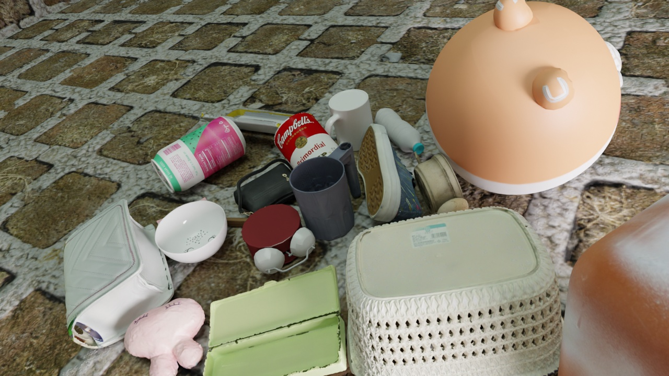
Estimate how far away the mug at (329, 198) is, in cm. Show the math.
Opposite edges: (313, 157), (344, 236)
Physical span ≈ 13.1 cm
Span in the image = √((344 - 313)² + (236 - 157)²) = 85 px
Focal length ≈ 480 px
Depth = focal length · physical span / span in the image = 480 · 13.1 / 85 = 74.0 cm
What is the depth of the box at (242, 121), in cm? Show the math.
Opposite edges: (201, 113), (281, 124)
Physical span ≈ 16.8 cm
Span in the image = √((281 - 201)² + (124 - 113)²) = 81 px
Depth = focal length · physical span / span in the image = 480 · 16.8 / 81 = 99.6 cm
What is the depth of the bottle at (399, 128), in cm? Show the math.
Opposite edges: (377, 110), (422, 152)
Physical span ≈ 11.2 cm
Span in the image = √((422 - 377)² + (152 - 110)²) = 62 px
Depth = focal length · physical span / span in the image = 480 · 11.2 / 62 = 86.7 cm
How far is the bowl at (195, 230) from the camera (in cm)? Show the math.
Opposite edges: (155, 233), (227, 232)
Physical span ≈ 11.6 cm
Span in the image = √((227 - 155)² + (233 - 232)²) = 72 px
Depth = focal length · physical span / span in the image = 480 · 11.6 / 72 = 77.3 cm
